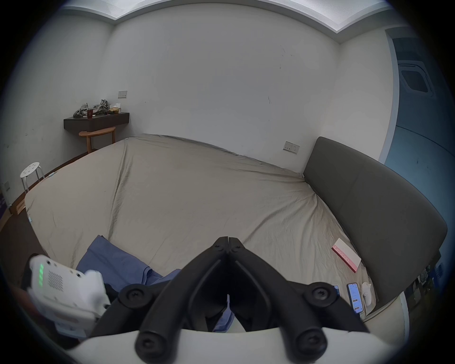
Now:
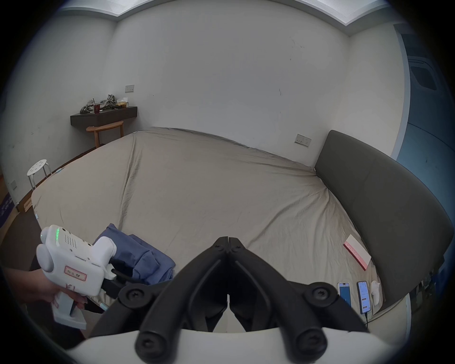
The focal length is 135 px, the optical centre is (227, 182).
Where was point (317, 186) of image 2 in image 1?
[306, 192]
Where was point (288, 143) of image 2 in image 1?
[276, 150]
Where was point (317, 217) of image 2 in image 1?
[304, 223]
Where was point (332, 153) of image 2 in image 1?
[320, 159]
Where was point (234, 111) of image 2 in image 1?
[223, 119]
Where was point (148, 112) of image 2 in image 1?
[140, 119]
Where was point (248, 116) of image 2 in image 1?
[237, 124]
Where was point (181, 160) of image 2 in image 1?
[171, 168]
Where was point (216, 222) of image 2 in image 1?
[203, 229]
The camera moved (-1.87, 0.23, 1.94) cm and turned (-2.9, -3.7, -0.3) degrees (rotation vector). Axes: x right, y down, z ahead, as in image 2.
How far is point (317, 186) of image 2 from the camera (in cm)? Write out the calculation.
In image 1: (306, 192)
Lens distortion: too large to triangulate
Estimated depth ≈ 97.2 cm
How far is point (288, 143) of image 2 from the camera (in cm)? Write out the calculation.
In image 1: (276, 150)
Lens distortion: too large to triangulate
Estimated depth ≈ 131.1 cm
